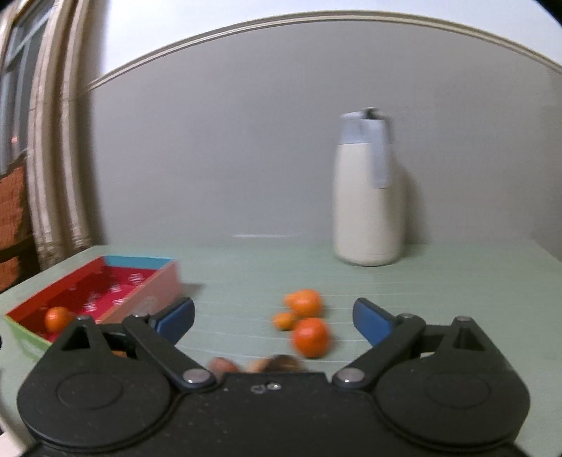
- If the robot was trying to centre the white jug, did its aim overshoot to the left?
1) no 2) yes
- 2
- Suppose a haze effect is added that grows stronger toward the bottom of the picture; which of the small orange located at (311, 338) or the white jug looks hazier?
1) the small orange 2) the white jug
- 1
- At the same range, which of the white jug or the small orange located at (311, 338) would return fewer points to a depth camera?
1) the small orange 2) the white jug
- 1
- After a quarter turn to the left, which edge would the white jug be closer to, the top or bottom?
1) top 2) bottom
- 1
- In the sentence 'the white jug is ___ than the small orange located at (311, 338)', which word makes the sentence true, smaller or bigger?
1) bigger 2) smaller
- 1
- If the white jug were put where the small orange located at (311, 338) is and the small orange located at (311, 338) where the white jug is, would the small orange located at (311, 338) be moving away from the camera?
1) yes 2) no
- 1
